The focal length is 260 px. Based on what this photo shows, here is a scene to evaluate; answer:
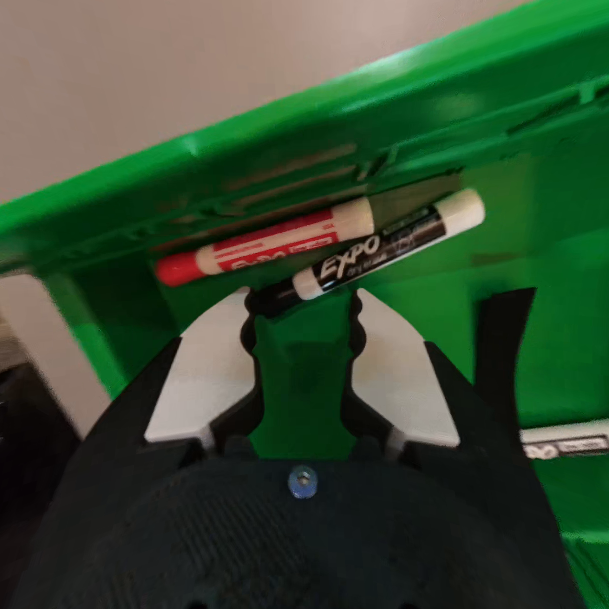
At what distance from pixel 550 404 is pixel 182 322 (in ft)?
0.798

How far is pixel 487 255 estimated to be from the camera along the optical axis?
13.6 cm

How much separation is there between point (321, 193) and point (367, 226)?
3.5cm

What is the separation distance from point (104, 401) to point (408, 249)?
9.92 inches

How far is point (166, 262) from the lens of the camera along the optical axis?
142mm

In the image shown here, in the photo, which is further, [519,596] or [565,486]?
[565,486]

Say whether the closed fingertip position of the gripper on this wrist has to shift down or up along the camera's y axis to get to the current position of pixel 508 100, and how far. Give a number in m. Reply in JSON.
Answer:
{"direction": "up", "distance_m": 0.035}

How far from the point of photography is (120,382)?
0.132 metres

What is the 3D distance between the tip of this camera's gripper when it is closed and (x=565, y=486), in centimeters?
19.0

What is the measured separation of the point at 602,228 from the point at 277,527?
0.187m

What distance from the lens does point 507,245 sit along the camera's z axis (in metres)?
0.133

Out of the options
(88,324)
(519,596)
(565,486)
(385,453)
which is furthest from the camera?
(565,486)

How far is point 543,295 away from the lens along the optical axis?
139mm

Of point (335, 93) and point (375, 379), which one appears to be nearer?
point (335, 93)

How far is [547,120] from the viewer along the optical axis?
72mm

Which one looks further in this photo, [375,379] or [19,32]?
[19,32]

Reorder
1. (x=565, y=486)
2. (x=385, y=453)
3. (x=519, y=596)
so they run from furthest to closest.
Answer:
(x=565, y=486)
(x=385, y=453)
(x=519, y=596)

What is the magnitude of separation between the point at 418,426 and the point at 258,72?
0.162 meters

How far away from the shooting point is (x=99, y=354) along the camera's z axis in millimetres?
128

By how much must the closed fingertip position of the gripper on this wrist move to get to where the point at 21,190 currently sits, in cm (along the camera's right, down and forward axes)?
(-17.2, -6.2, 1.0)

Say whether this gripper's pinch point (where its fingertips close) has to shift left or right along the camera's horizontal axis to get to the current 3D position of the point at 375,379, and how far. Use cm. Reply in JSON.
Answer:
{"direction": "right", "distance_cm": 2.2}

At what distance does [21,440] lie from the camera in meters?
0.317

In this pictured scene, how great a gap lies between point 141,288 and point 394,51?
17.6 centimetres

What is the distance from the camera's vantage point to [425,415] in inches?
2.67

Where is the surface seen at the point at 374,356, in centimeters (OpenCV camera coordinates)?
(2.4, 1.8, 8.6)

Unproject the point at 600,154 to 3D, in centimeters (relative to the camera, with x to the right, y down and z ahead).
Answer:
(13.4, -6.8, 11.6)

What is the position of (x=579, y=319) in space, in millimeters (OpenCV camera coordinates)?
(152, 8, 141)
